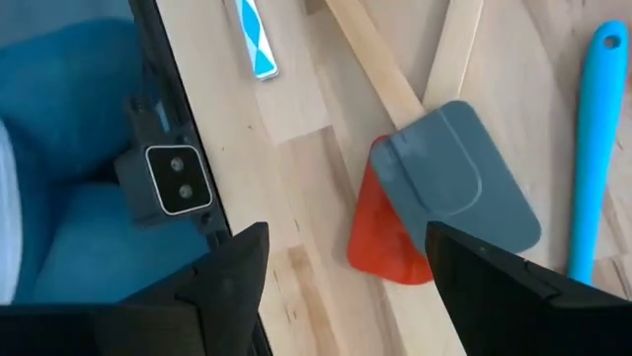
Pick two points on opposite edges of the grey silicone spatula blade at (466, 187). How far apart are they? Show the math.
True size ≈ 6.1 cm
Edges: (404, 223), (506, 165)
Apparent size = √((506 - 404)² + (223 - 165)²) = 117 px
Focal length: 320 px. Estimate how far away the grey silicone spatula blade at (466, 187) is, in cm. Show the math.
Depth = focal length · true size / apparent size = 320 · 6.1 / 117 = 16.7 cm
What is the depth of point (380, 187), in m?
0.189
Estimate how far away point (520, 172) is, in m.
0.179
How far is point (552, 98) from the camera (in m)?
0.172
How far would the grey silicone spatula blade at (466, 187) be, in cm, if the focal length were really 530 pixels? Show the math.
Depth = focal length · true size / apparent size = 530 · 6.1 / 117 = 27.6 cm
